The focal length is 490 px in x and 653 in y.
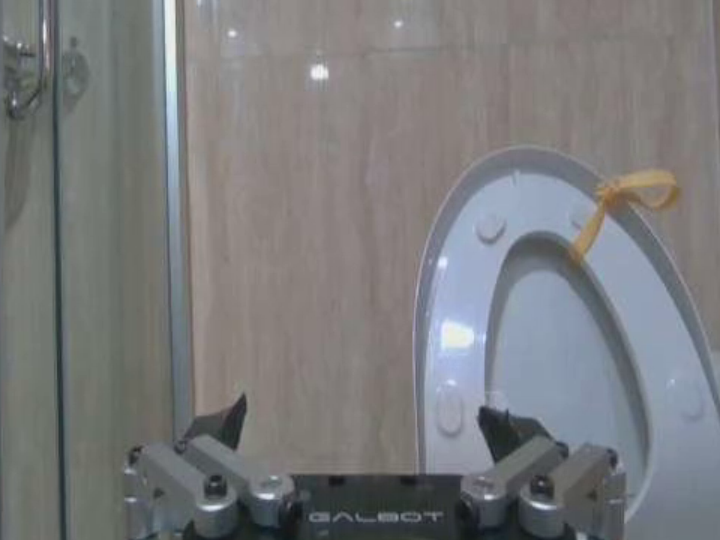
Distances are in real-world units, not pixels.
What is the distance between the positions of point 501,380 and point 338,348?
0.382 meters

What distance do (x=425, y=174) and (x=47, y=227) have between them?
0.668 meters

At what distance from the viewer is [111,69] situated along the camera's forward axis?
0.756 m

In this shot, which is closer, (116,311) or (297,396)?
(116,311)

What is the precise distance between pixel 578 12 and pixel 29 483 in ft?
3.644

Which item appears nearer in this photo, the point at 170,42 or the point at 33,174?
the point at 33,174

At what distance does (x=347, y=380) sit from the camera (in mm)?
987

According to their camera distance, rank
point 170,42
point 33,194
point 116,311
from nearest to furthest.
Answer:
point 33,194 < point 116,311 < point 170,42

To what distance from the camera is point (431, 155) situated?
3.283ft

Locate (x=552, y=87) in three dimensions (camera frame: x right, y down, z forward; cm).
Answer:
(39.3, -28.0, 100.9)

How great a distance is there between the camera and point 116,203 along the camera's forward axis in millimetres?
774

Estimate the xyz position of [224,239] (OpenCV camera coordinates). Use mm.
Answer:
(-280, -47, 993)

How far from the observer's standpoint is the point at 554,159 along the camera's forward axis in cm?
74.3

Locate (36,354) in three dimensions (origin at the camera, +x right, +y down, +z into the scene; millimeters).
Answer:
(-393, 77, 579)

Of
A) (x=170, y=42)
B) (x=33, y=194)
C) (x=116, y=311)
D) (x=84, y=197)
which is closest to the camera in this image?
(x=33, y=194)

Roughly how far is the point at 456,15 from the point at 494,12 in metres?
0.077

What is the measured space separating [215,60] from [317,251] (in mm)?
361

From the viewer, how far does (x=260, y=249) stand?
0.993 m

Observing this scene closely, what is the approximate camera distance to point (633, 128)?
1.018 meters

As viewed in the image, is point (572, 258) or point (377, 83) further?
point (377, 83)

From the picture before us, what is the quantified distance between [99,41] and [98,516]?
523 millimetres

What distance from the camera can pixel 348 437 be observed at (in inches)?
38.66

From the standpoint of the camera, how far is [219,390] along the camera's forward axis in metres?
0.985
